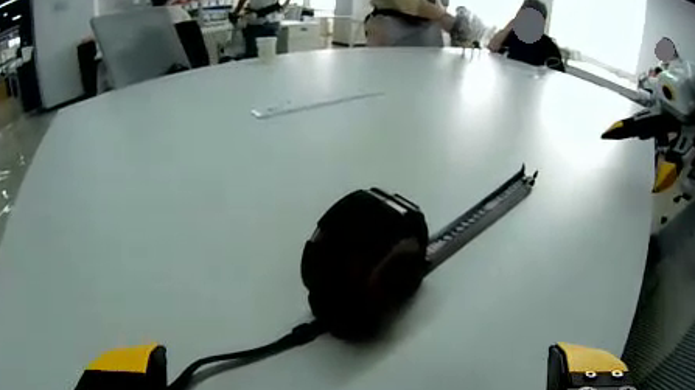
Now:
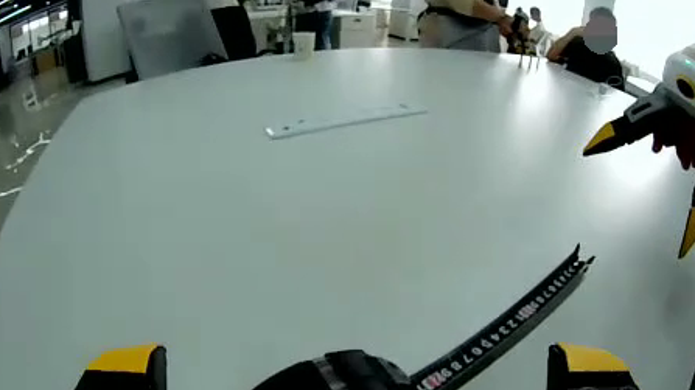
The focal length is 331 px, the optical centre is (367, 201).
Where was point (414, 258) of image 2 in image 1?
[397, 182]
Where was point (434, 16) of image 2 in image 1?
[380, 17]
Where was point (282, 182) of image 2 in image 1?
[279, 145]
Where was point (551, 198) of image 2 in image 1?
[498, 144]
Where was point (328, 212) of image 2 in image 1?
[323, 159]
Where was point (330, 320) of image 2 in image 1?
hidden
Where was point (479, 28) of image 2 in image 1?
[422, 27]
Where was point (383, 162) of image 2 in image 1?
[357, 127]
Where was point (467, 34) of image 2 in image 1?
[411, 33]
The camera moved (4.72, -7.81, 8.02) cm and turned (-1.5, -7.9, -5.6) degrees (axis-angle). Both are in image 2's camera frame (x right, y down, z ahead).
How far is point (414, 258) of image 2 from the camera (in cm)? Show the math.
Same point in image 1: (397, 182)
Lens distortion: small
Corrected for the turn = (397, 182) rotated by (1.5, 7.9, 5.6) degrees = (446, 178)
Shift in y = 178 - 258 = -80 px
Pixels from centre = 178 - 201 = -23 px
Depth = (focal length * move down - pixels from centre * move ahead) / shift = (331 * (-7.81) - (-23) * 8.02) / (-80) = (-2585.11 - (-184.46)) / (-80) = -2400.65 / (-80) = 30.0 cm
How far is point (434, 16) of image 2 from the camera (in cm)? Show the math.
Same point in image 1: (380, 17)
Lens distortion: too large to triangulate
Depth by eye ≈ 137.2 cm
